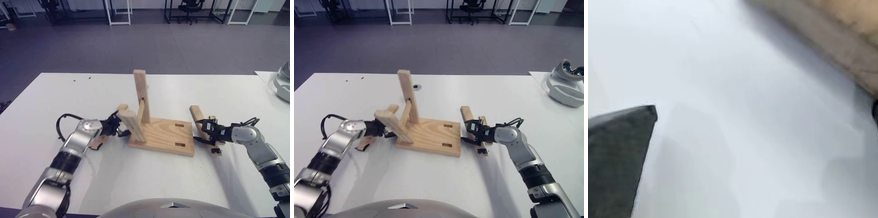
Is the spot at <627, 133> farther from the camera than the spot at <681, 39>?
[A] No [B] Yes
A
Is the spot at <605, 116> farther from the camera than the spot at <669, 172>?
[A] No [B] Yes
A
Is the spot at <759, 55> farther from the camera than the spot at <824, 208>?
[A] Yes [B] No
A
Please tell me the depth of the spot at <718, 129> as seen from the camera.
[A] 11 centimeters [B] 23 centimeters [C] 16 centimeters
A
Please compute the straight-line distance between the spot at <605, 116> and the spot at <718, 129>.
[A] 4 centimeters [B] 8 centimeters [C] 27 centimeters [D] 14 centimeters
A
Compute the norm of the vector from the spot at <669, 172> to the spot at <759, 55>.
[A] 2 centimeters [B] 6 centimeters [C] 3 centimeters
B
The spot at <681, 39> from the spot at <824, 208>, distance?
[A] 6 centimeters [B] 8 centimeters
B
